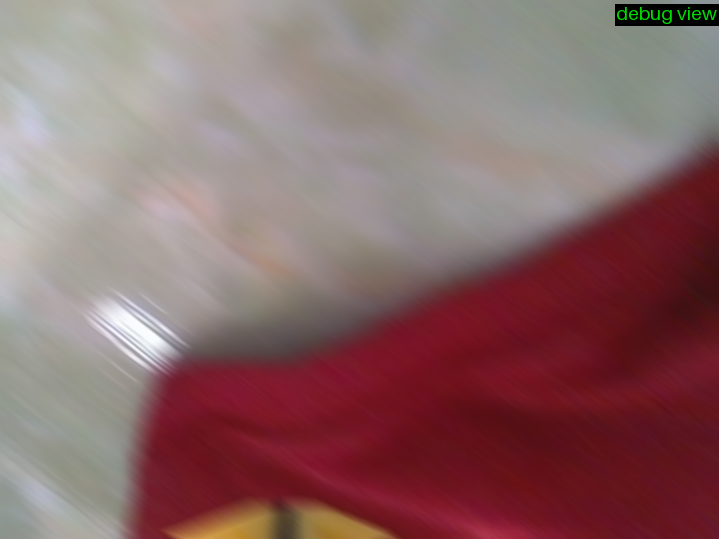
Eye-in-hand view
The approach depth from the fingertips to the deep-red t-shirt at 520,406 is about 1.6 inches.
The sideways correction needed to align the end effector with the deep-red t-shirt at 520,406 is 2.1 inches to the right.
